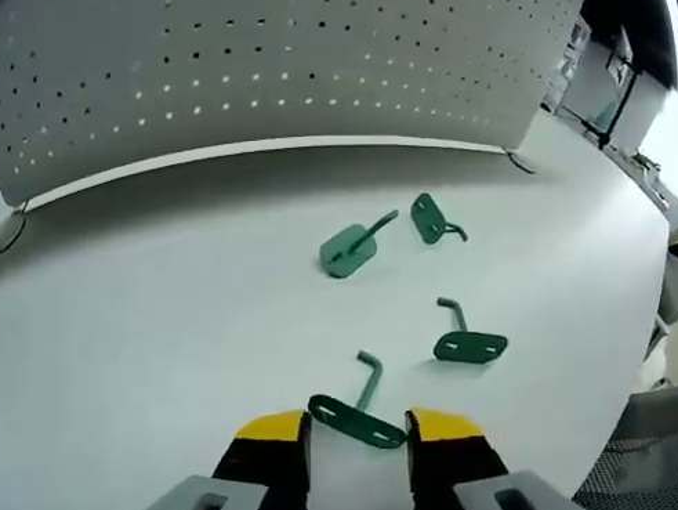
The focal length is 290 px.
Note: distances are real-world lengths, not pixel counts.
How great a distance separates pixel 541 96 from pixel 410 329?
1.454 feet

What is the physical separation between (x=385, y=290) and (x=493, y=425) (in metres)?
0.10

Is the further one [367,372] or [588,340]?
[588,340]

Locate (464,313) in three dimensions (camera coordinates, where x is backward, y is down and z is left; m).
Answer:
(-0.176, 0.037, -0.082)

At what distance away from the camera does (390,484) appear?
0.10 m

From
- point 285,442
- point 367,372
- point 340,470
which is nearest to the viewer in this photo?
point 285,442

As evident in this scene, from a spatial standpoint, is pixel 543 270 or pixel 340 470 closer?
pixel 340 470

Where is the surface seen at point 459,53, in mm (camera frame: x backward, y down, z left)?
(-250, -229, -129)

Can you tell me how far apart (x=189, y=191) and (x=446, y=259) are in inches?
8.23

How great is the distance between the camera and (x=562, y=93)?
115.00 inches

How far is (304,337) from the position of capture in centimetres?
14.8

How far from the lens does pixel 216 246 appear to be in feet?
0.59

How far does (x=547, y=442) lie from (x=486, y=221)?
200mm

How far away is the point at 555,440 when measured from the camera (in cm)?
11.6

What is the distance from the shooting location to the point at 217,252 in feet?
0.58

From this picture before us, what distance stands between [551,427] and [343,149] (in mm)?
304

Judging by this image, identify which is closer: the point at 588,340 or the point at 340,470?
the point at 340,470

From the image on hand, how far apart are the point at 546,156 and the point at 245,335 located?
0.66m

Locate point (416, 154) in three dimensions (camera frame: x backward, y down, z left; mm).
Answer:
(-319, -119, -88)

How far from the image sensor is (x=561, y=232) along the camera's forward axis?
27.7 cm

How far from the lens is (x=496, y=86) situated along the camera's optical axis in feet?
0.98

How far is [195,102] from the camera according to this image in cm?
20.6

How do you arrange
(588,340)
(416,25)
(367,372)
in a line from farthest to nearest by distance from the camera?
1. (416,25)
2. (588,340)
3. (367,372)
